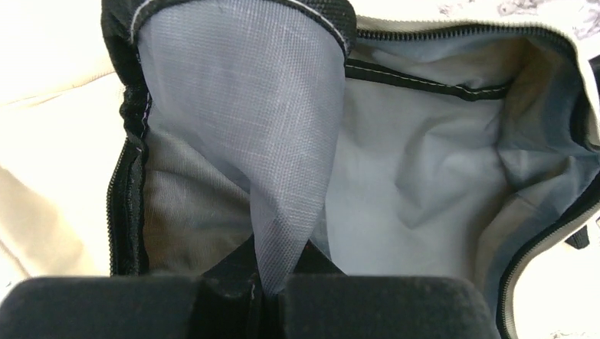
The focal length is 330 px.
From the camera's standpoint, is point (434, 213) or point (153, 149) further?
point (434, 213)

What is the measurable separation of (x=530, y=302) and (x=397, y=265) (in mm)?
277

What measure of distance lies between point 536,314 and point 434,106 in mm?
343

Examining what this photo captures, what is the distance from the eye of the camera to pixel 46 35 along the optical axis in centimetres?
25.4

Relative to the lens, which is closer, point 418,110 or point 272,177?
point 272,177

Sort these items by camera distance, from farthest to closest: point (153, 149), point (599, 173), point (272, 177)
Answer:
point (599, 173), point (153, 149), point (272, 177)

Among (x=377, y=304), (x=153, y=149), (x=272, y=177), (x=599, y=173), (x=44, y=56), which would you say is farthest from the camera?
(x=44, y=56)

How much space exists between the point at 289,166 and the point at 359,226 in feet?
0.518

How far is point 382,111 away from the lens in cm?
23.8

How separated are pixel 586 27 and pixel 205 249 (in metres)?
0.443

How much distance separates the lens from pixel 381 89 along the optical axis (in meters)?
0.236

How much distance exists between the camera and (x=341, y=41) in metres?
0.104

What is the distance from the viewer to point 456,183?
0.242 meters

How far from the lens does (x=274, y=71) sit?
9.7 cm

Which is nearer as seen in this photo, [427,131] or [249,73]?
[249,73]

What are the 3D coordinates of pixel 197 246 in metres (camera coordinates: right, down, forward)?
(-0.056, 0.042, 0.181)

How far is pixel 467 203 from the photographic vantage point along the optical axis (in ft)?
0.799

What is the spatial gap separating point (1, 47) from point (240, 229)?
23.8cm

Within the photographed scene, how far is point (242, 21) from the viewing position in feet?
0.318

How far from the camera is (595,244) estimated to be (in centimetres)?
40.6

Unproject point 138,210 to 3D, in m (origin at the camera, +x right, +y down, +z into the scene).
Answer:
(-0.083, 0.021, 0.169)

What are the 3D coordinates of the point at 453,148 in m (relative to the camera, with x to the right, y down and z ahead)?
(0.112, -0.015, 0.241)
